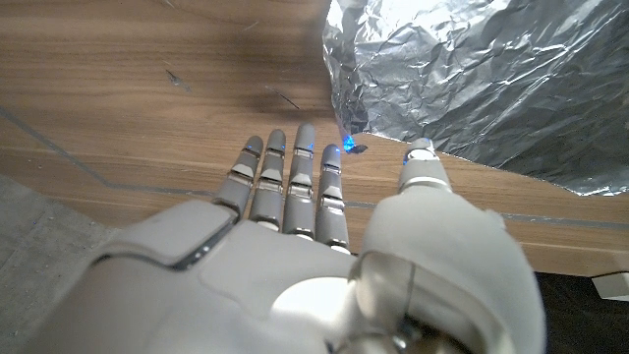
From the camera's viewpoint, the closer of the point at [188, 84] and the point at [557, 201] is the point at [188, 84].
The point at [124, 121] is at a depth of 10.5 inches.
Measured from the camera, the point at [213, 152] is 11.7 inches away.
